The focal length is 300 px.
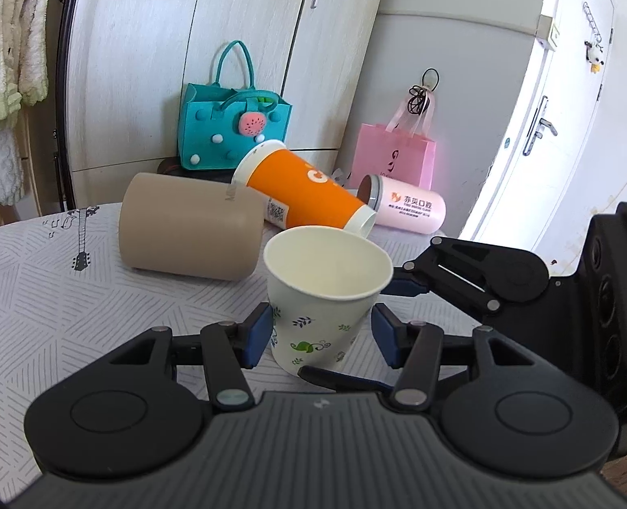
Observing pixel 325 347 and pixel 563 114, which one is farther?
pixel 563 114

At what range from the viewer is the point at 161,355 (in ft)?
0.256

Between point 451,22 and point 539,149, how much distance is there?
1.769ft

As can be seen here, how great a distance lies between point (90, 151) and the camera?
665 mm

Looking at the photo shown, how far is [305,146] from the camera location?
1160 millimetres

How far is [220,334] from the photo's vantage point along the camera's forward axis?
9.8cm

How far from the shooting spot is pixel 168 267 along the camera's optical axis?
0.692 feet

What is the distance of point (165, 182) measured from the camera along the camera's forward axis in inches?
7.84

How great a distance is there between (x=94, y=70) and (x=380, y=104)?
1.007 metres

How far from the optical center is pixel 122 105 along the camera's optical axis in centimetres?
65.2

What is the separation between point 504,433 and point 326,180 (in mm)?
273

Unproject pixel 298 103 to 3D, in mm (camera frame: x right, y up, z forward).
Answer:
(-58, 547, 1009)

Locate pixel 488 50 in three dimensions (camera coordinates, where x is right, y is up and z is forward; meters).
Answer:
(0.526, 0.605, 0.641)

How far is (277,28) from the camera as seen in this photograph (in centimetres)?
77.0

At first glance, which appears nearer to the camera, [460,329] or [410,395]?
[410,395]

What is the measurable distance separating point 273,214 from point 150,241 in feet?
0.441

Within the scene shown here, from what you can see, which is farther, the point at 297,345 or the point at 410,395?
the point at 297,345

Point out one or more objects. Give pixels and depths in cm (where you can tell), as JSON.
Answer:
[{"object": "table", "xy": [52, 313]}, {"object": "teal felt bag", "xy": [234, 122], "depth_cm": 70.8}, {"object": "orange cup", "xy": [303, 190], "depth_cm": 28.3}, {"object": "pink bag", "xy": [391, 154], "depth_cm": 98.8}, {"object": "pink tumbler", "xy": [405, 205], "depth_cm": 36.1}, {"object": "tan mug", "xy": [190, 227], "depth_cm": 19.6}]
